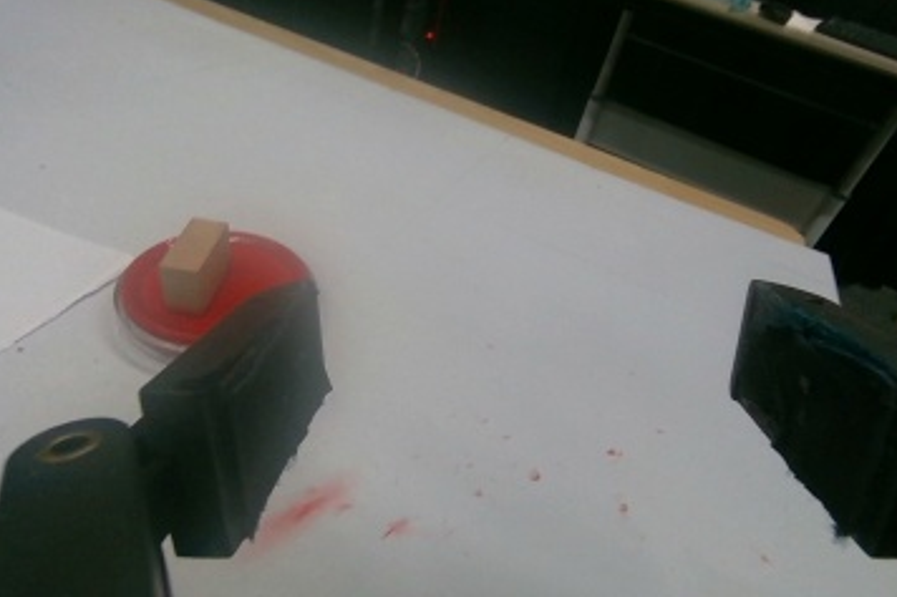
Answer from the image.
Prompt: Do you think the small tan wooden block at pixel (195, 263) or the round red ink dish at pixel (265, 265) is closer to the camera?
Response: the small tan wooden block

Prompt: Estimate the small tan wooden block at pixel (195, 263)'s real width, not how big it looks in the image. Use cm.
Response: about 2.4cm

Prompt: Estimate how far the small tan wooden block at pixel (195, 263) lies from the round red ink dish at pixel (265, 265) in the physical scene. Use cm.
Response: about 4.4cm

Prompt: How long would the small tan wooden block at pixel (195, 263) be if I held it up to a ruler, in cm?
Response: about 4.0cm

